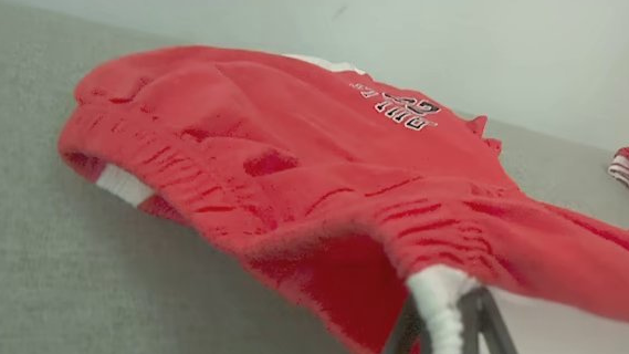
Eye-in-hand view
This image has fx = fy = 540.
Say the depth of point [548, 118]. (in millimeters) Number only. 714
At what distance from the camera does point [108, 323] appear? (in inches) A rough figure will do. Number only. 7
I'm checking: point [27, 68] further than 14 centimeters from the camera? yes
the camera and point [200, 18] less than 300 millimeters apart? no
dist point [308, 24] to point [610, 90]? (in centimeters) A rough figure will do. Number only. 43
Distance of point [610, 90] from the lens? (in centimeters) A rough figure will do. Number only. 71
